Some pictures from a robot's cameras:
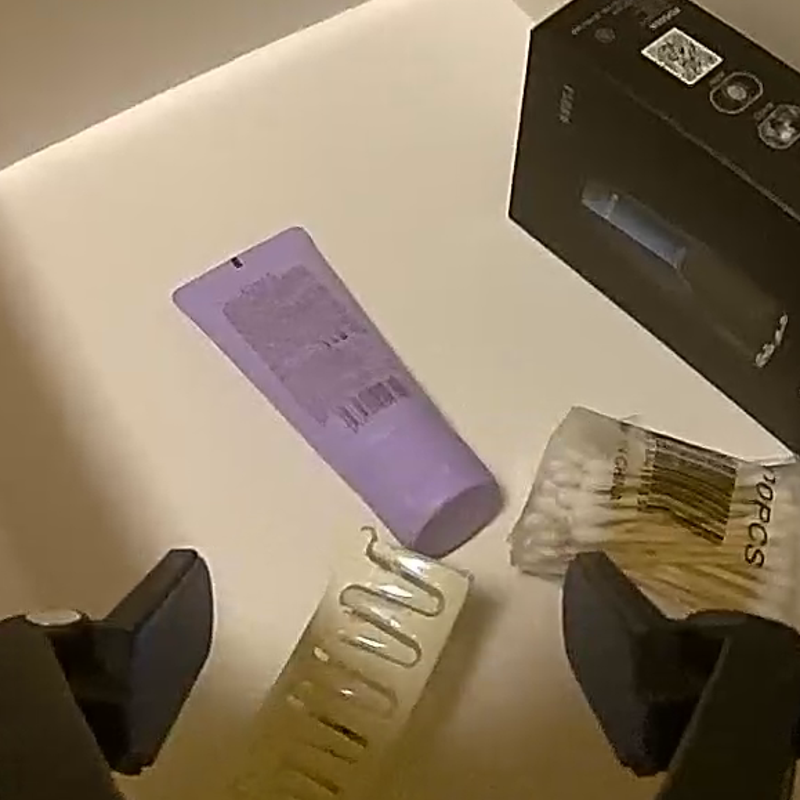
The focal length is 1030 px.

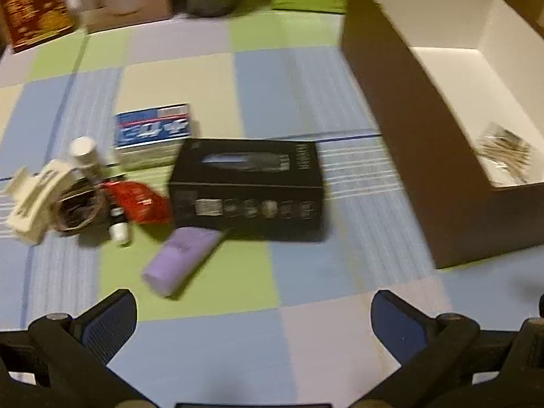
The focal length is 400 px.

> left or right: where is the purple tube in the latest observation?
Left.
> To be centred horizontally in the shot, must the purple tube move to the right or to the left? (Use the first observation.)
Right.
